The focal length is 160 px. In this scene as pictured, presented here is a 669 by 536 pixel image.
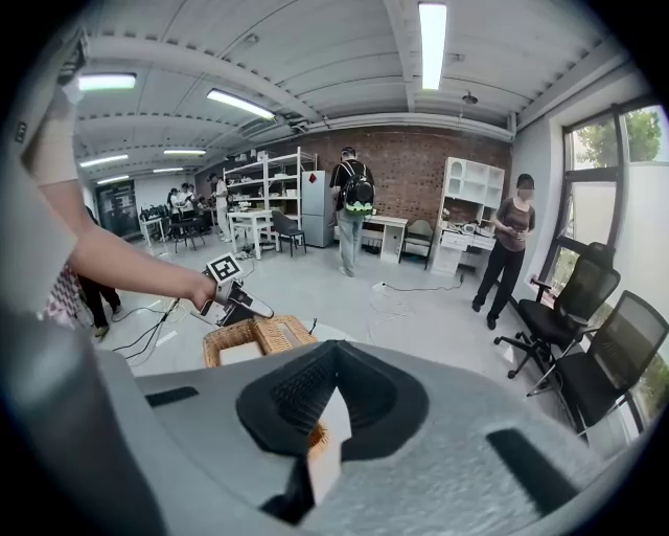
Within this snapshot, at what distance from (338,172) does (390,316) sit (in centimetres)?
166.5

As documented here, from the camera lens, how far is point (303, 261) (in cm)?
264.0

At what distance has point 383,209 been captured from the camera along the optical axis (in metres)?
2.99

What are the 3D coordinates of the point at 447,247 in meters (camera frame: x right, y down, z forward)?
(1.706, -0.256, 2.128)

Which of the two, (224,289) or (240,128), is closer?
(224,289)

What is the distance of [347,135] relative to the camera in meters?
2.74

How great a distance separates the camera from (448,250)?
2.14 metres

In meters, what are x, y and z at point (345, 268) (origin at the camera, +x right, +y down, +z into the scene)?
(0.127, 0.058, 2.183)

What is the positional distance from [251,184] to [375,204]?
11.523ft

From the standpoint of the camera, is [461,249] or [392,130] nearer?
[461,249]

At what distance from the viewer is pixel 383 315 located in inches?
57.86

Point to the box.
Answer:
(232, 338)

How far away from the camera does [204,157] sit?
4.35m

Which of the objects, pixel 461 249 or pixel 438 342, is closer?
pixel 438 342

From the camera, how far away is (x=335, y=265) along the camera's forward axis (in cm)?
253.8

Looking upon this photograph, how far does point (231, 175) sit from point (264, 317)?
583.8 cm

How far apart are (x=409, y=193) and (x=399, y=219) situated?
0.54 meters

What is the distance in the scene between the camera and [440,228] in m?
2.19
